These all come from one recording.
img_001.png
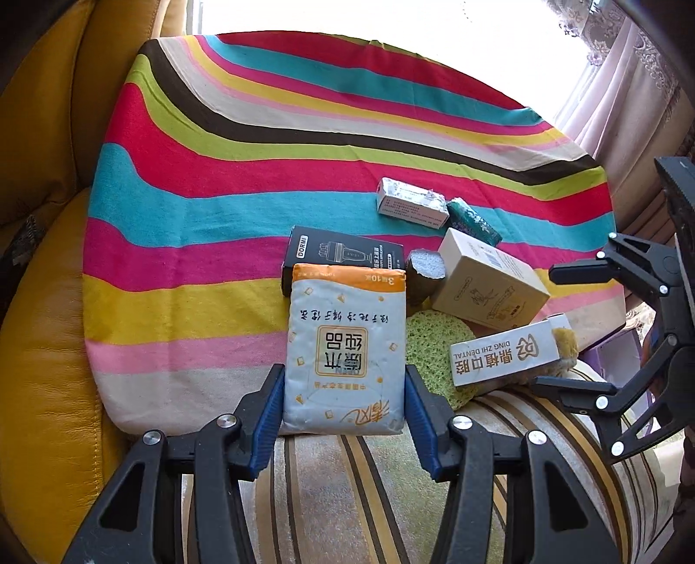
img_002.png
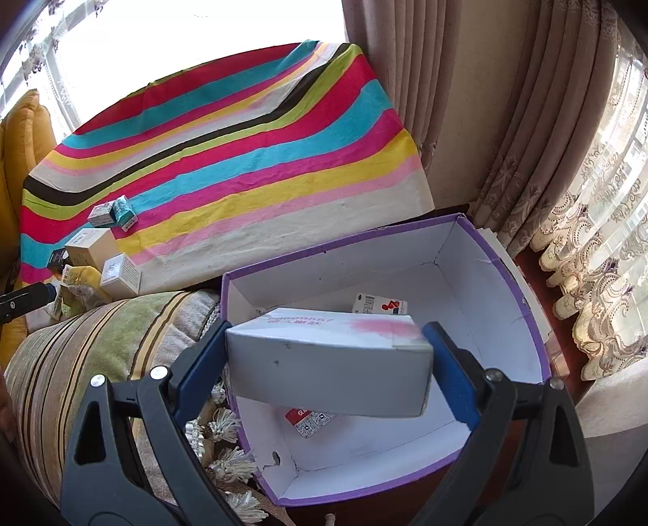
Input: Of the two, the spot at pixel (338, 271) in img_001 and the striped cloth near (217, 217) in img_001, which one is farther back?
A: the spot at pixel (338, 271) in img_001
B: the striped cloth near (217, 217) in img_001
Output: B: the striped cloth near (217, 217) in img_001
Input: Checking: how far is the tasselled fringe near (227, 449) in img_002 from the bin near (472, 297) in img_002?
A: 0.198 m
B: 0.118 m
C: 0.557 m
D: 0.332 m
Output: D: 0.332 m
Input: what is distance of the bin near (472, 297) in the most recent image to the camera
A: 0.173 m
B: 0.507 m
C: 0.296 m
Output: C: 0.296 m
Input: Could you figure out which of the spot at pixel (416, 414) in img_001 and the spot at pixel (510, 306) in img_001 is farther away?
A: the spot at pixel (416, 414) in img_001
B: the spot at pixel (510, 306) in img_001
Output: B: the spot at pixel (510, 306) in img_001
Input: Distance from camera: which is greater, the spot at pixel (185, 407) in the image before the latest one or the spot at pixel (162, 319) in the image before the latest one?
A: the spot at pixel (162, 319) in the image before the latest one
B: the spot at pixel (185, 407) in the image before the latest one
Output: A: the spot at pixel (162, 319) in the image before the latest one
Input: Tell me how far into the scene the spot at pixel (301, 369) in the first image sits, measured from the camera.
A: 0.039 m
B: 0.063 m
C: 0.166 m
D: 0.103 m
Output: D: 0.103 m
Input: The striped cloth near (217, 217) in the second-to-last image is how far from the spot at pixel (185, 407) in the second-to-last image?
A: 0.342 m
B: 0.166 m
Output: B: 0.166 m
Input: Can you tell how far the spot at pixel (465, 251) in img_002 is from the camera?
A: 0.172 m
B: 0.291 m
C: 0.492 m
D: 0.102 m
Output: B: 0.291 m
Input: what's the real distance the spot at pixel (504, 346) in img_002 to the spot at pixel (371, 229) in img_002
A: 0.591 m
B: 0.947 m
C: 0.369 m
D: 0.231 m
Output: D: 0.231 m
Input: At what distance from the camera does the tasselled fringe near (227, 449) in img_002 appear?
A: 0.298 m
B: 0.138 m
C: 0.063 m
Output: B: 0.138 m
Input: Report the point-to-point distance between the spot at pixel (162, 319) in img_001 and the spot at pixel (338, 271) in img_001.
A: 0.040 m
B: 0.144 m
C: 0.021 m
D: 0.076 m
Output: B: 0.144 m
